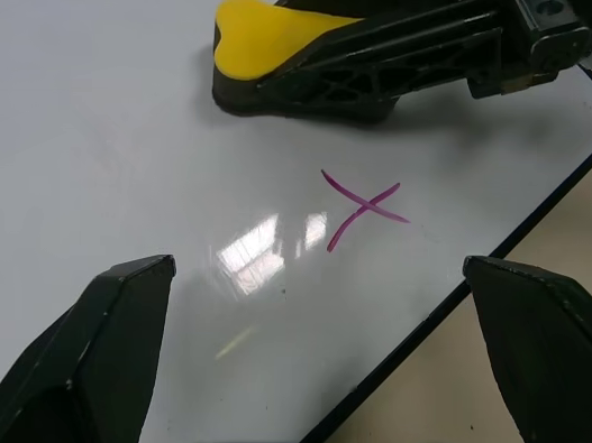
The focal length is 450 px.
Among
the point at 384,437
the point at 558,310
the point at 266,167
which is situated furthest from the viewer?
the point at 266,167

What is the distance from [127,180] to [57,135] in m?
0.027

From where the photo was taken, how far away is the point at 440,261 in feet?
0.526

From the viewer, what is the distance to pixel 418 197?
0.169 meters

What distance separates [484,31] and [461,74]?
1.4 centimetres

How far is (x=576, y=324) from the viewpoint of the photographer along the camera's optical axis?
68 mm

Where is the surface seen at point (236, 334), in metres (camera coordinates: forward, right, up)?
(0.132, -0.018, -0.034)

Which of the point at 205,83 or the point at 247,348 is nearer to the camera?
the point at 247,348

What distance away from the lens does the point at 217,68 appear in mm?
146

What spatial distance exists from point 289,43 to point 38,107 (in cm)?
8.5

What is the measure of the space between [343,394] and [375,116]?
4.12 inches

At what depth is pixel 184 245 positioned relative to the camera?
0.139 m

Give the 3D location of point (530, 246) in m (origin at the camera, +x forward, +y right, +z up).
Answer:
(0.176, 0.092, -0.010)

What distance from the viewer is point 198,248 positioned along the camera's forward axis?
0.139 m

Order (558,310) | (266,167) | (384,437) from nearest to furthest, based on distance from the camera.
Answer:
(558,310) < (384,437) < (266,167)

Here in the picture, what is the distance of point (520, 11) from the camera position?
4.64 inches

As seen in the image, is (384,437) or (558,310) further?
(384,437)

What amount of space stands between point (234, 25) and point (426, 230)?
0.324 feet

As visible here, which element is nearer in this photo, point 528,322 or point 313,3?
point 528,322

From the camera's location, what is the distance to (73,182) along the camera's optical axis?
0.136m

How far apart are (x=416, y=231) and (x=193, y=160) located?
0.083 meters

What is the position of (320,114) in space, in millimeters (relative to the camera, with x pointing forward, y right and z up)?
(172, 9, 41)

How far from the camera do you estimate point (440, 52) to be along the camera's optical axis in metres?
0.127
